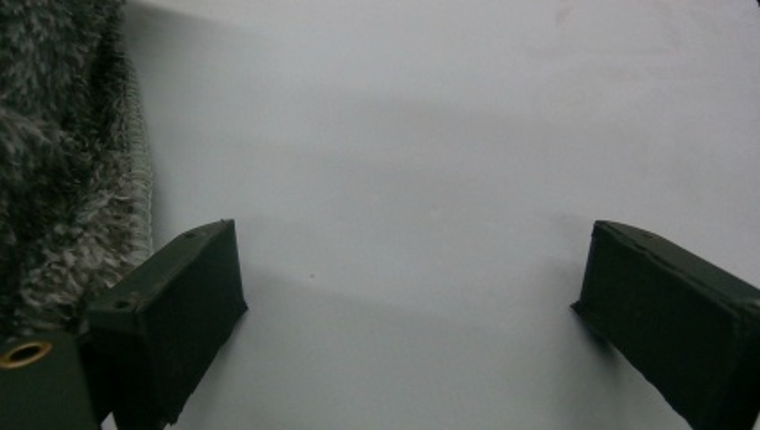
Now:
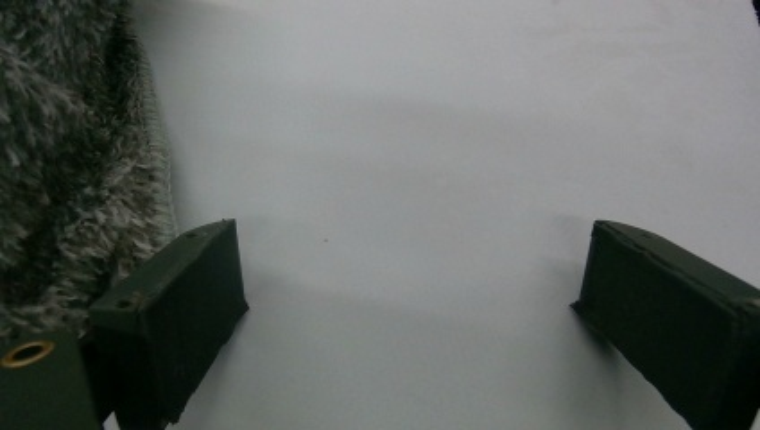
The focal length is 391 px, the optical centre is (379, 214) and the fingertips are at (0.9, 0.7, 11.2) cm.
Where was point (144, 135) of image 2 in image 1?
[126, 161]
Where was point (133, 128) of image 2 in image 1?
[114, 154]
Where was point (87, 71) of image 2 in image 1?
[67, 96]
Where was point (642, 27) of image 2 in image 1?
[649, 49]
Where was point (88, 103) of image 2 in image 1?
[68, 128]
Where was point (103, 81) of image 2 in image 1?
[86, 103]
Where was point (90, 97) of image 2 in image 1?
[71, 121]
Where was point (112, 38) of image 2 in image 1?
[98, 57]
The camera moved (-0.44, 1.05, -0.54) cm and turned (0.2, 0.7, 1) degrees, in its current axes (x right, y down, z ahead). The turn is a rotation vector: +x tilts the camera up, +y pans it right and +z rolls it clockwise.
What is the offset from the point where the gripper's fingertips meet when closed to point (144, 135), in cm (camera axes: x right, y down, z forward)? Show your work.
In image 1: (126, 161)
Lens distortion: small
Corrected for the turn = (126, 161) rotated by (-0.2, -0.7, -1) degrees = (118, 166)
Shift in y = 166 - 135 = 31 px
Pixels from centre = 166 - 214 = -48 px
Depth = (focal length · move down - pixels from centre · move ahead) / shift = (391 · 1.05 - (-48) · (-0.54)) / 31 = (410.55 - 25.92) / 31 = 384.63 / 31 = 12.4 cm
Right of the camera = (x - centre x) · depth / focal length = (144 - 379) · 12.4 / 391 = -7.5 cm
Down from the camera = (y - centre y) · depth / focal length = (135 - 214) · 12.4 / 391 = -2.5 cm
Offset = (right, down, depth) - fingertips = (-7.5, -2.5, 12.4) - (0.9, 0.7, 11.2) = (-8.4, -3.2, 1.2) cm
Between the fingers? no
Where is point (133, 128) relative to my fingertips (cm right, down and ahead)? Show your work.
In image 1: (114, 154)
Lens distortion: small
Corrected for the turn = (114, 154) rotated by (-0.2, -0.7, -1) degrees = (106, 160)
Shift in y = 160 - 128 = 32 px
Pixels from centre = 160 - 214 = -54 px
Depth = (focal length · move down - pixels from centre · move ahead) / shift = (391 · 1.05 - (-54) · (-0.54)) / 32 = (410.55 - 29.16) / 32 = 381.39 / 32 = 11.9 cm
Right of the camera = (x - centre x) · depth / focal length = (133 - 379) · 11.9 / 391 = -7.5 cm
Down from the camera = (y - centre y) · depth / focal length = (128 - 214) · 11.9 / 391 = -2.6 cm
Offset = (right, down, depth) - fingertips = (-7.5, -2.6, 11.9) - (0.9, 0.7, 11.2) = (-8.4, -3.3, 0.7) cm
Between the fingers? no
